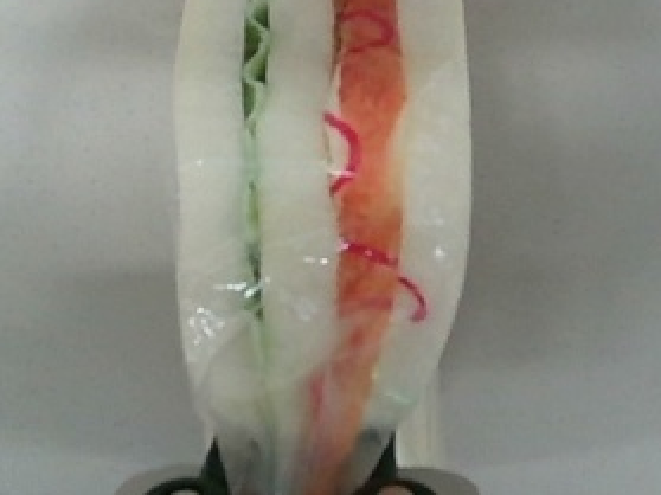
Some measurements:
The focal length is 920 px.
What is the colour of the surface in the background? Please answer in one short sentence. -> The surface in the background is grey.
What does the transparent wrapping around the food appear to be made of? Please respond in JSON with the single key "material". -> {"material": "plastic"}
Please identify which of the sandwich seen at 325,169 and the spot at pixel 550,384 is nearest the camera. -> the sandwich seen at 325,169
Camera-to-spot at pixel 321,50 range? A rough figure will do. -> ~14 centimeters
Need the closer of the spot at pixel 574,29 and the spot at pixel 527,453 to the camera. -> the spot at pixel 574,29
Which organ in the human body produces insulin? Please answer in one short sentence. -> Insulin is produced by the pancreas.
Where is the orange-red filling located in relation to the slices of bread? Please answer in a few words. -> Between two slices of bread
